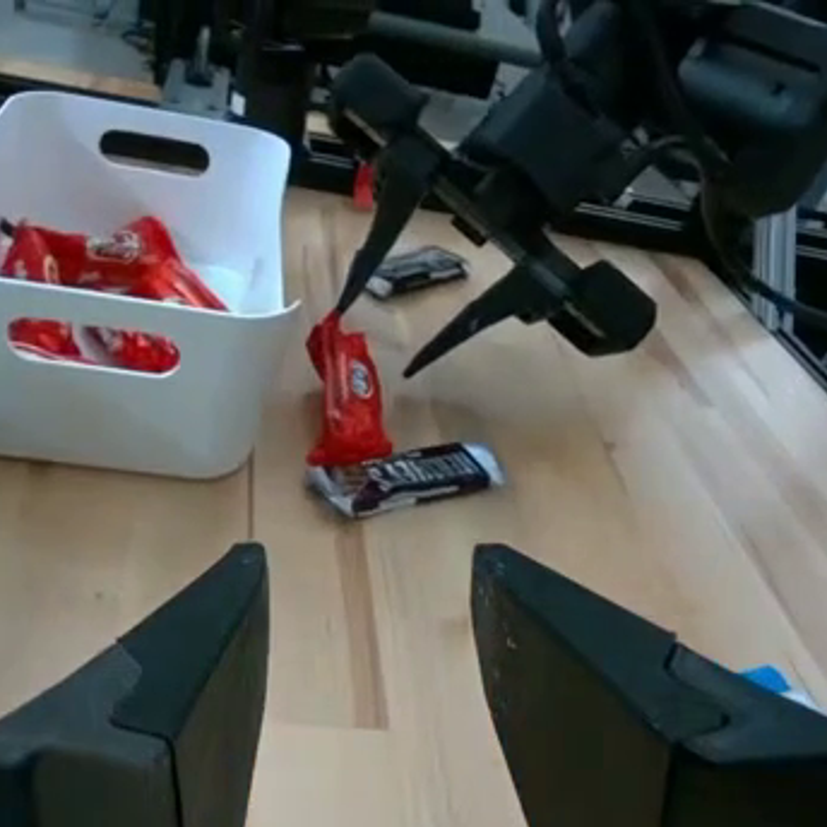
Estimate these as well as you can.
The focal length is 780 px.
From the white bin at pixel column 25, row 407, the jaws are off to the right as seen in the photo.
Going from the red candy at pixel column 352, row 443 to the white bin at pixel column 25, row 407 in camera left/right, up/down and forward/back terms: 12.0 cm to the left, 1.3 cm up and 4.8 cm back.
